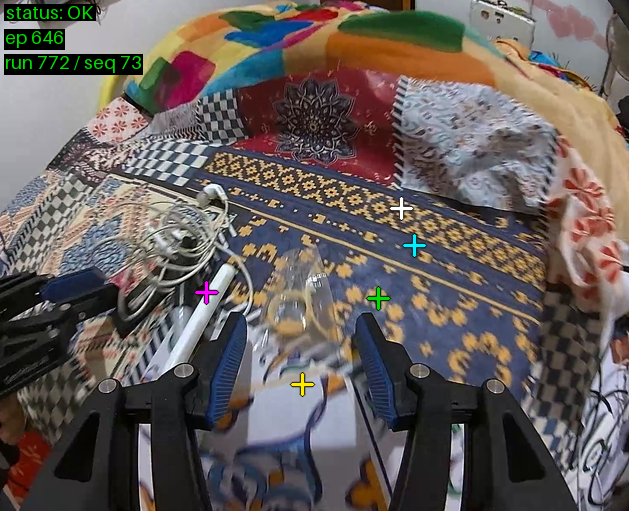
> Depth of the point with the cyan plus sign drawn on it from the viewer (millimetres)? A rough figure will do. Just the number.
155
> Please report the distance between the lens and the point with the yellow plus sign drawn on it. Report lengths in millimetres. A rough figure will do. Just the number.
122
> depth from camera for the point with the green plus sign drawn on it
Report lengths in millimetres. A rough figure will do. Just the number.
141
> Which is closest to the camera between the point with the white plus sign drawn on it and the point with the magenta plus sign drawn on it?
point with the magenta plus sign drawn on it
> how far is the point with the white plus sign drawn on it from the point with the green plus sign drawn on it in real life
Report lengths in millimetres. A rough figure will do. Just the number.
67
